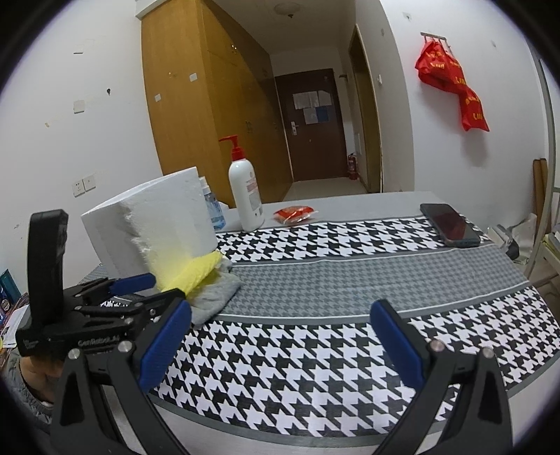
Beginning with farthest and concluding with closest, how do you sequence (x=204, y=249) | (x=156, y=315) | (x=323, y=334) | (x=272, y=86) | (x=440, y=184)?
(x=272, y=86) → (x=440, y=184) → (x=204, y=249) → (x=323, y=334) → (x=156, y=315)

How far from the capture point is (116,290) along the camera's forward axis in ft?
0.589

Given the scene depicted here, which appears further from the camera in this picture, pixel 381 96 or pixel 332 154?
pixel 332 154

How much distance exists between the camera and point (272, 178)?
2.590m

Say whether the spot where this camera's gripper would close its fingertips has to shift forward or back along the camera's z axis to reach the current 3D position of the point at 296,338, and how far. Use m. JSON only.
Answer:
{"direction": "forward", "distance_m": 0.066}

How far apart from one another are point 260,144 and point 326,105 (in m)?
1.821

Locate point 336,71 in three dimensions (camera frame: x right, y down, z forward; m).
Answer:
(0.961, -2.869, 2.769)

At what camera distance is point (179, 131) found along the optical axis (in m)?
1.350

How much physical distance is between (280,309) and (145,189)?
231mm

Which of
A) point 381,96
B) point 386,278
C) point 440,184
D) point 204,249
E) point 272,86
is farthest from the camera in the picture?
point 272,86

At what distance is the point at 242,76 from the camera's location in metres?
1.724

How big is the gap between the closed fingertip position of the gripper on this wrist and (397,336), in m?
0.073

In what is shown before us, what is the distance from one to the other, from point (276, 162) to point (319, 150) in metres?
1.149

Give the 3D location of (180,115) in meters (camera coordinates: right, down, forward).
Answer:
(-0.748, -0.918, 1.285)

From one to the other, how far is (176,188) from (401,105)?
1.422 meters

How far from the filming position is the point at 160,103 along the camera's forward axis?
124.8cm

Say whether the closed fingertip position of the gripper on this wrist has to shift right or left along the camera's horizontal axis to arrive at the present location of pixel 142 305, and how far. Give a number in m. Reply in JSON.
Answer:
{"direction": "left", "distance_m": 0.109}

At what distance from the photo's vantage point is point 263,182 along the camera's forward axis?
7.498 feet

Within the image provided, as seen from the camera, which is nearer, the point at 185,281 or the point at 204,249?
the point at 185,281

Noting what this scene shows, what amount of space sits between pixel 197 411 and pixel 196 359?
62 mm

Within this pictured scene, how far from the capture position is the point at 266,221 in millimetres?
477

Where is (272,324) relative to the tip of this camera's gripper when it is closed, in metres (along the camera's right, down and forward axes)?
(-0.010, 0.057, 0.088)

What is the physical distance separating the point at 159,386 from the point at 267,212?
0.440m

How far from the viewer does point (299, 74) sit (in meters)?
2.931

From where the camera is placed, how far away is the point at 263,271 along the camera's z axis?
0.311m

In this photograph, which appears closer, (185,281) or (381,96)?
(185,281)

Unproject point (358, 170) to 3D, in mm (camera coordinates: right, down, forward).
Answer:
(1321, -1135, 3314)
